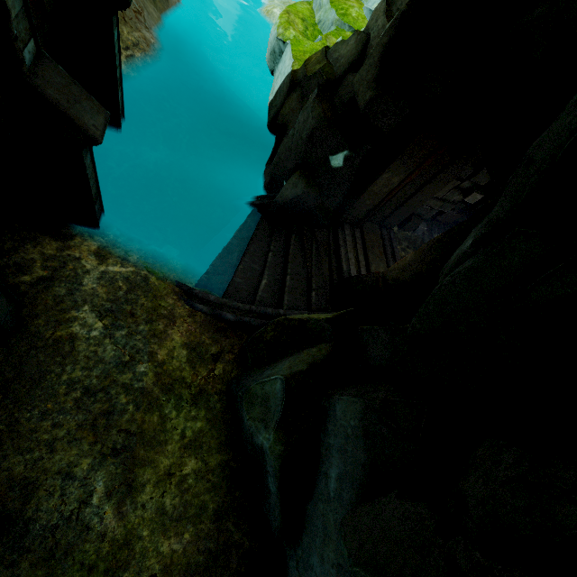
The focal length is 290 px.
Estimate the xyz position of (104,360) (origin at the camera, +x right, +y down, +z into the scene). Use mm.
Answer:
(-3368, 1309, 5270)

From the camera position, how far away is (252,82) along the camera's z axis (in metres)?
12.5

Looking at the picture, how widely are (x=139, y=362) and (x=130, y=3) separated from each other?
7064 mm

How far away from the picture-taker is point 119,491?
4.55 meters

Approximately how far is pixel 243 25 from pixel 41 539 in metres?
19.0

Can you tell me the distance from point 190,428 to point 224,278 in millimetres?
3688

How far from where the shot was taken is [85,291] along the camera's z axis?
5773 millimetres

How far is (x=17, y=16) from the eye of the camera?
136 inches

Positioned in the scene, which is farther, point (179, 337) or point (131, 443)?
point (179, 337)

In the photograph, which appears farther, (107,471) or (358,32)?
(358,32)

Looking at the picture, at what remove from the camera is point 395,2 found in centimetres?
612

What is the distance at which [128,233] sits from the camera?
726cm

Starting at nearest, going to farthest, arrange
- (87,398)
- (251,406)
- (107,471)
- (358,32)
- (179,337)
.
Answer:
(251,406) → (107,471) → (87,398) → (179,337) → (358,32)

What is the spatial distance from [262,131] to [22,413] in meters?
11.3

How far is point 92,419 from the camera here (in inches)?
190

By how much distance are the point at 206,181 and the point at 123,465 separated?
310 inches

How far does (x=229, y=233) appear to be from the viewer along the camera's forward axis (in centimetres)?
856

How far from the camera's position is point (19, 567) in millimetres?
3863

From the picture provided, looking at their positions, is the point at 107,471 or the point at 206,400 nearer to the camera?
the point at 107,471

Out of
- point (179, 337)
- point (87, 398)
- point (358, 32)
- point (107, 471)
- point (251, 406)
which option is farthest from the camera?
point (358, 32)

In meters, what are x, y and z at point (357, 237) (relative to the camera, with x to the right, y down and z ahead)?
(1.84, -1.36, 7.69)

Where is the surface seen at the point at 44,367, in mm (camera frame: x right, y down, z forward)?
(-4094, 1324, 4844)

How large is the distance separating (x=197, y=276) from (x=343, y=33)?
9.66 meters
